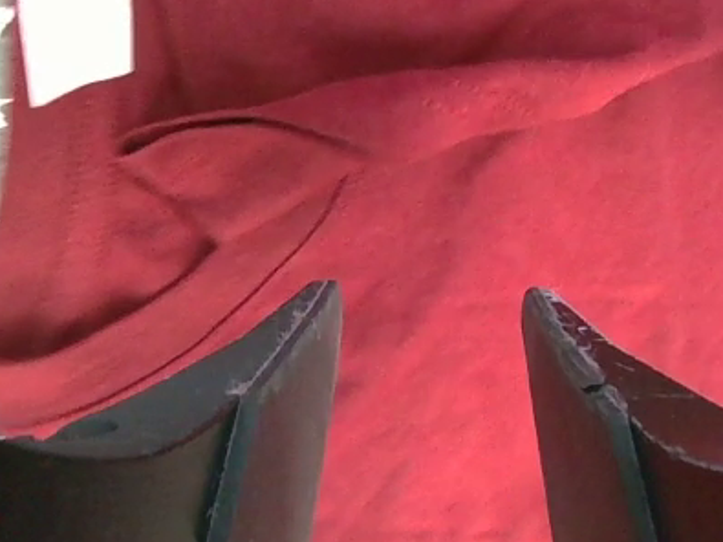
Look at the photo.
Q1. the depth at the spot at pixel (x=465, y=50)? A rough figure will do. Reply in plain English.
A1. By my estimate, the spot at pixel (x=465, y=50) is 20 centimeters from the camera.

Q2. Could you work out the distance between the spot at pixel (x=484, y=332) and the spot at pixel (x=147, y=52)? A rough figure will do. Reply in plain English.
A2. The spot at pixel (x=484, y=332) and the spot at pixel (x=147, y=52) sit about 14 centimeters from each other.

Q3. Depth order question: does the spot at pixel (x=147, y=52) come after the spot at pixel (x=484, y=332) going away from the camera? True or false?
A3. false

